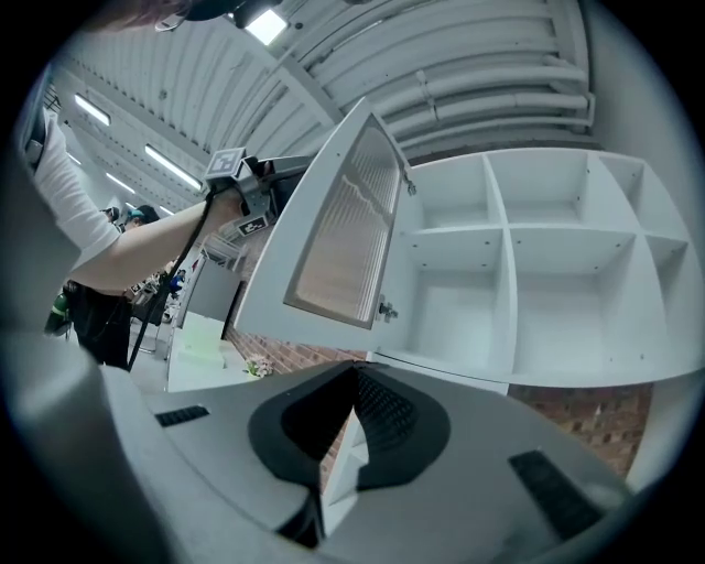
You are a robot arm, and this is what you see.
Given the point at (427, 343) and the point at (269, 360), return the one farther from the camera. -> The point at (269, 360).
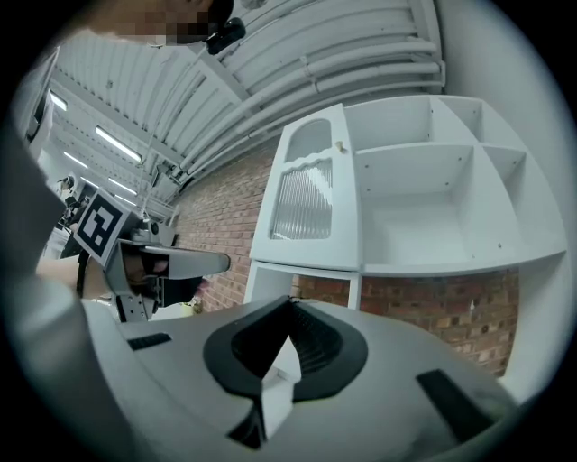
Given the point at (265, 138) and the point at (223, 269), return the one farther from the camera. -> The point at (265, 138).
